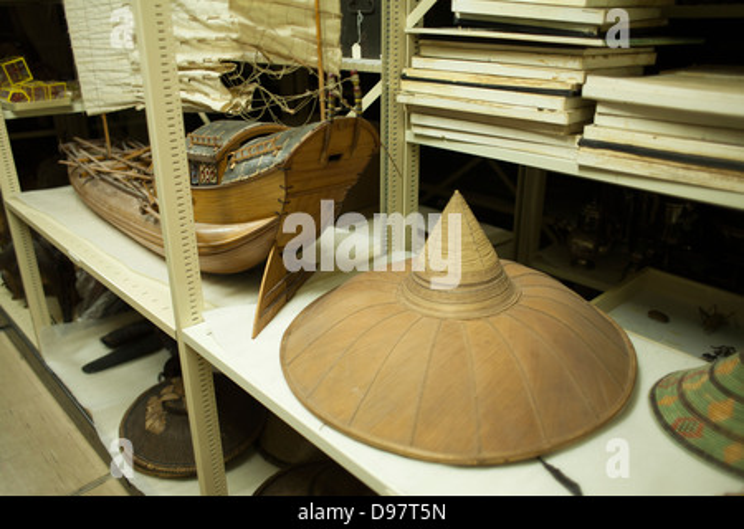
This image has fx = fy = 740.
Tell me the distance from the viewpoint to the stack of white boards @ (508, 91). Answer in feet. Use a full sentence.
From the lens, the stack of white boards @ (508, 91) is about 4.5 feet away.

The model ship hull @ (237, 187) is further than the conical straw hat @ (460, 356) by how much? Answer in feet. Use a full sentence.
With the conical straw hat @ (460, 356) set to zero depth, the model ship hull @ (237, 187) sits at 1.2 feet.

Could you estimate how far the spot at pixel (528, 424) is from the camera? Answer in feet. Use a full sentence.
The depth of the spot at pixel (528, 424) is 3.7 feet.

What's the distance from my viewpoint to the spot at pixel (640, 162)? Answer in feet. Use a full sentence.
From where the picture was taken, the spot at pixel (640, 162) is about 4.1 feet away.

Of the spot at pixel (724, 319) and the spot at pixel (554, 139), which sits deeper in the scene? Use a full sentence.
Of the spot at pixel (724, 319) and the spot at pixel (554, 139), the more distant from the viewpoint is the spot at pixel (724, 319).

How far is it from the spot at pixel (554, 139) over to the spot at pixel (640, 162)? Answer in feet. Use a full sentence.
Going straight from the spot at pixel (554, 139) to the spot at pixel (640, 162) covers 0.6 feet.

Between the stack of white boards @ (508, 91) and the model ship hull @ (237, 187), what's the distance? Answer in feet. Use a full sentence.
distance from the stack of white boards @ (508, 91) to the model ship hull @ (237, 187) is roughly 1.9 feet

